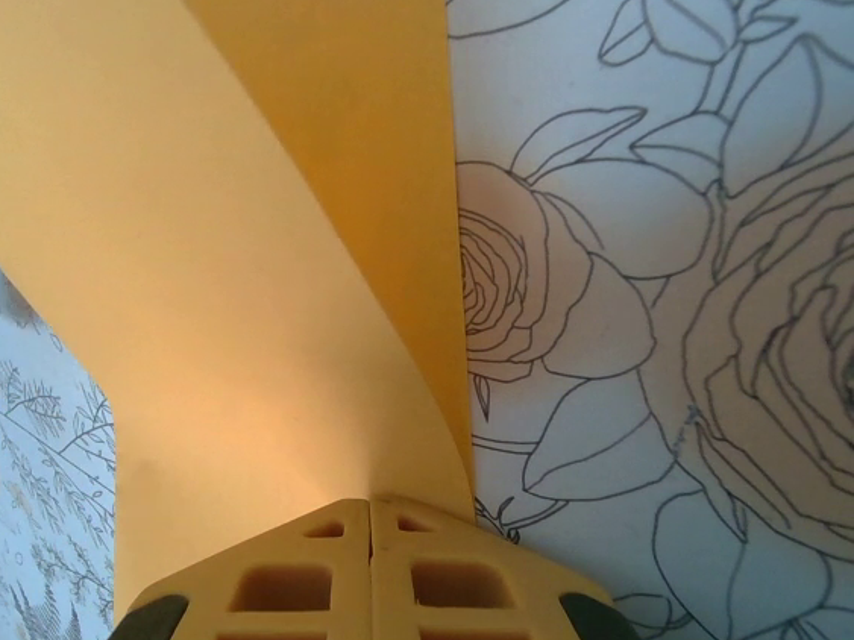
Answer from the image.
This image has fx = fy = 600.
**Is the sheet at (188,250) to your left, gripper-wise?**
Yep.

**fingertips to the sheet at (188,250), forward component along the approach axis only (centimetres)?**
Still 2.8 cm.

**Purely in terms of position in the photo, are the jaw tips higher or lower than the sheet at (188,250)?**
The jaw tips are lower in the photo.

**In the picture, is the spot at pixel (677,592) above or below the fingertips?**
The spot at pixel (677,592) appears below the fingertips in the picture.

